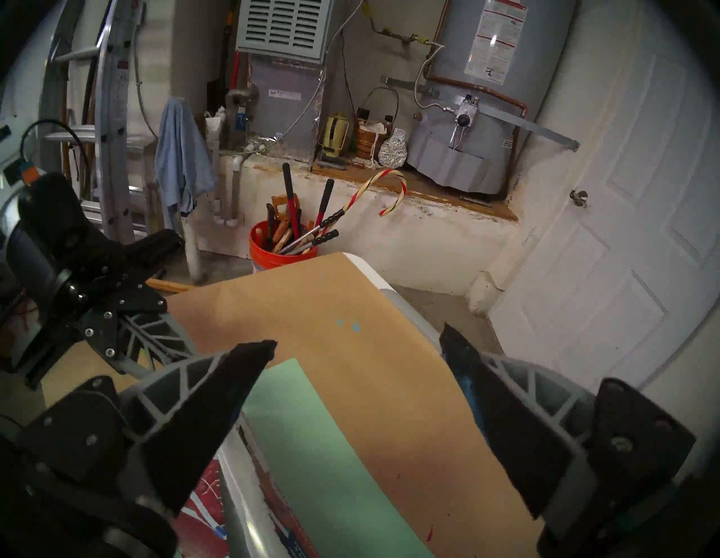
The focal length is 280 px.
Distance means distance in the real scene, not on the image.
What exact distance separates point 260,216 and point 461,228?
3.417ft

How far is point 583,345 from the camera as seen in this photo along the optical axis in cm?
94.6

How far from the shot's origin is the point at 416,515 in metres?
0.226

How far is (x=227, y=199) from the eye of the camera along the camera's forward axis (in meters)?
1.287

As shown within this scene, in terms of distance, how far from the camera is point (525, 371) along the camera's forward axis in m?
0.078

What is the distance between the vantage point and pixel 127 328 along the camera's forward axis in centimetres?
14.7

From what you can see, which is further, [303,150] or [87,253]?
[303,150]

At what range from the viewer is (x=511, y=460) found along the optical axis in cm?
6.6

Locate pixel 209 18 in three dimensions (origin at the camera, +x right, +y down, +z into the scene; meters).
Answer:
(-0.674, -1.163, 0.986)

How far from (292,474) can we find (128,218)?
3.844 feet

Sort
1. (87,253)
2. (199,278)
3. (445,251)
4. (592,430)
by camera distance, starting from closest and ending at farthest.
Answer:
(592,430), (87,253), (199,278), (445,251)

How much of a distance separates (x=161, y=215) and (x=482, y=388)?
1.583 m

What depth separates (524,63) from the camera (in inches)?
41.12

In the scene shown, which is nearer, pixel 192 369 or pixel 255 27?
pixel 192 369

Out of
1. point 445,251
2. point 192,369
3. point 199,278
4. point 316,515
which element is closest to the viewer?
point 192,369

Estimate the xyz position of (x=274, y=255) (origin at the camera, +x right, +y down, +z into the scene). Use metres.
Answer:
(-0.332, -0.073, 1.091)

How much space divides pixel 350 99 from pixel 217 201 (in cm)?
96.7

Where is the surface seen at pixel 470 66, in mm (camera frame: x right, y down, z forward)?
(523, -943, 1110)

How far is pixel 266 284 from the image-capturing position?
0.405 meters

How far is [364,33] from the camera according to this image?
4.491 ft

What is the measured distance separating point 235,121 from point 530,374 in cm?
150.6

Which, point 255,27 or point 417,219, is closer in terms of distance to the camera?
point 255,27
